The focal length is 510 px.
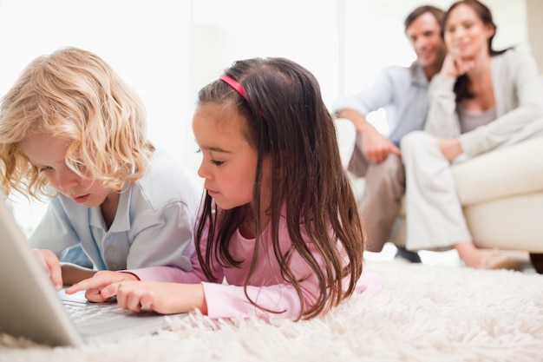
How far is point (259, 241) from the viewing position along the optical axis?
74 centimetres

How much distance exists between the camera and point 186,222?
88 cm

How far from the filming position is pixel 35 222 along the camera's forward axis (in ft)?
6.63

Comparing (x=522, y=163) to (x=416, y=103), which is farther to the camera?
(x=416, y=103)

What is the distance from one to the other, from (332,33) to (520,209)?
1869 millimetres

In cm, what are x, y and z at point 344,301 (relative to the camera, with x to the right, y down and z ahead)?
(11, 19, 79)

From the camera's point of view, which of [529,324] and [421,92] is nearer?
[529,324]

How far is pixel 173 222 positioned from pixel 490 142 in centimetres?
128

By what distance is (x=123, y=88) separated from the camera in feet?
2.97

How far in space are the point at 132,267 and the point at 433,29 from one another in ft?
6.15

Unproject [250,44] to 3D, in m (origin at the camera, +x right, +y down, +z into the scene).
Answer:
(-0.11, -0.72, 2.70)

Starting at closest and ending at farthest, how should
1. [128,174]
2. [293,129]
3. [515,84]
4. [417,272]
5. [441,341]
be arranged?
[441,341] → [293,129] → [128,174] → [417,272] → [515,84]

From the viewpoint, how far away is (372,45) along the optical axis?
3.14 metres

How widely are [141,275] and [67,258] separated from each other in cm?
49

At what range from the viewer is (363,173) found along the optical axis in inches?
79.8

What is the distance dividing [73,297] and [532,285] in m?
0.89

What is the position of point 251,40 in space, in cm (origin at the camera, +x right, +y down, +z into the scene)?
(-11, -75, 271)

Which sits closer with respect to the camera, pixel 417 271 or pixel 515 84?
pixel 417 271

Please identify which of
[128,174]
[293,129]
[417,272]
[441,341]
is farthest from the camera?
[417,272]

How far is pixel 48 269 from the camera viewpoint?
76 cm

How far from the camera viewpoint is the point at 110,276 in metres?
0.73

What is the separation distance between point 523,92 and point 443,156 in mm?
403

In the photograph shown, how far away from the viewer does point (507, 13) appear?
2.74 metres
